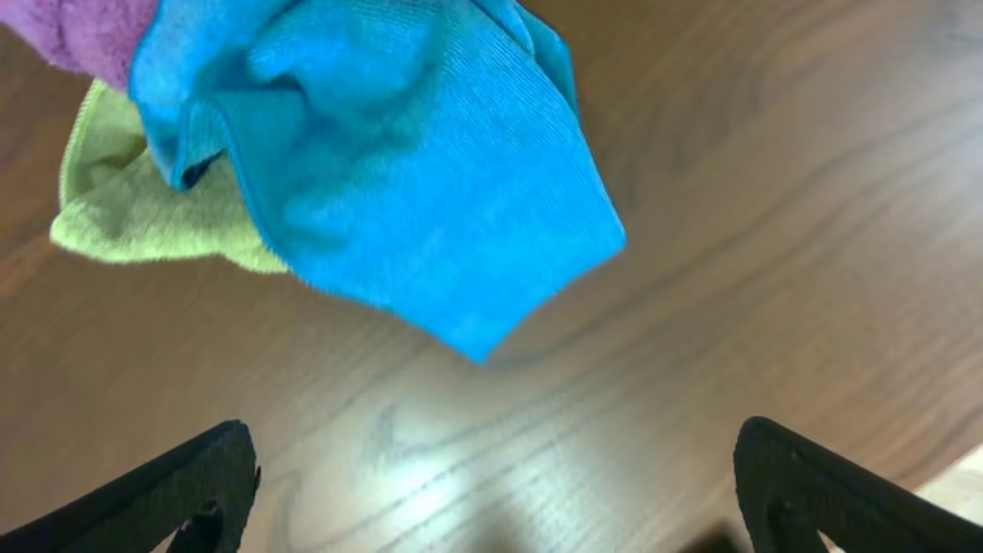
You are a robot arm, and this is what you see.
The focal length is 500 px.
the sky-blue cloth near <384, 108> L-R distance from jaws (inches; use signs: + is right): -1.7
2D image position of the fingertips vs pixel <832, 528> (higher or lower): higher
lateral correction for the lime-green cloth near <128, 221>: left
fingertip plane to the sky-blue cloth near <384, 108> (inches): 5.7
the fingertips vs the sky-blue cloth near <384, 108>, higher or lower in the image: lower
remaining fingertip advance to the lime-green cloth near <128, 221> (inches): 5.3
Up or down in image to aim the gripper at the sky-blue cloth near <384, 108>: up
